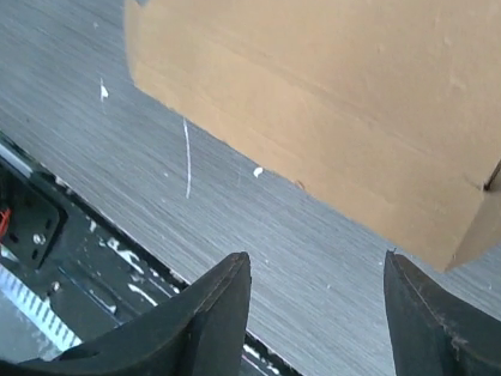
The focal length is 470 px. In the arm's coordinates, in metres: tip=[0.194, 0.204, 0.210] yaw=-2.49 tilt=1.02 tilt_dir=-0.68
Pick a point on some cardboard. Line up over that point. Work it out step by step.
Cardboard: at (386, 56)
Where the gripper would land: (418, 254)
Gap right in the image ~ -0.001 m
Gap up in the image ~ 0.110 m
Image right, in the arm's axes = (cos(yaw), sin(yaw)) = (cos(-2.49), sin(-2.49)) = (-0.795, -0.606)
Image up, in the arm's axes = (-sin(yaw), cos(yaw)) = (0.606, -0.795)
Move = gap right * image right + gap up * image up = -0.001 * (-0.795, -0.606) + 0.110 * (0.606, -0.795) = (0.067, -0.087) m
New position = tip + move = (0.194, 0.204) + (0.067, -0.087) = (0.261, 0.117) m
Distance to move = sqrt(0.067**2 + (-0.087)**2) = 0.110 m
Already lined up (within 0.02 m)? 0.110 >= 0.02, so no
